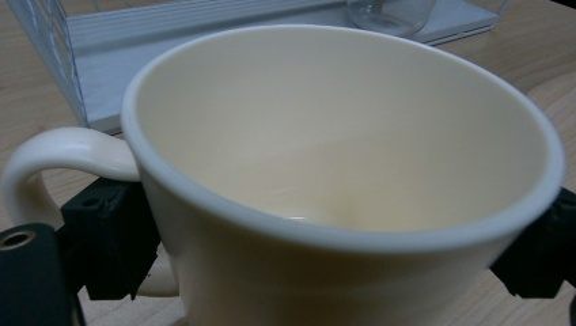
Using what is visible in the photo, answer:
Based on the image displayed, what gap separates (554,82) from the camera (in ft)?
0.85

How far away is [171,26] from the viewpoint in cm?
24.5

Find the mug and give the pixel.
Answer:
(326, 136)

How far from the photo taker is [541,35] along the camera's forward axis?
328 mm

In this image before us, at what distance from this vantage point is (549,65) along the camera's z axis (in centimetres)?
28.1

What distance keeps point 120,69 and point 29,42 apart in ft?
0.39

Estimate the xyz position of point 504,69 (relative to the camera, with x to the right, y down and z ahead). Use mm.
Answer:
(198, -85, 267)

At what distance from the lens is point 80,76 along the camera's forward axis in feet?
0.62

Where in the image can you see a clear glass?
(390, 14)

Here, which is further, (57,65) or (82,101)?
(82,101)

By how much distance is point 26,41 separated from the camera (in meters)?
0.24

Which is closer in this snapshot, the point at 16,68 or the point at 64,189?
the point at 64,189

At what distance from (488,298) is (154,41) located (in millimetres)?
264

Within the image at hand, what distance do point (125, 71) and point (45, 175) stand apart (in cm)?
8.3

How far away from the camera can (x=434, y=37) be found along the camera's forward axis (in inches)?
10.98

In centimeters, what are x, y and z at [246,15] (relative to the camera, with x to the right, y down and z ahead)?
(-3.8, -13.5, 26.9)

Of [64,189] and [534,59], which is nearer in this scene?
[64,189]

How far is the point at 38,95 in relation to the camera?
7.81 inches

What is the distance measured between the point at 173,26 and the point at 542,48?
36.8cm
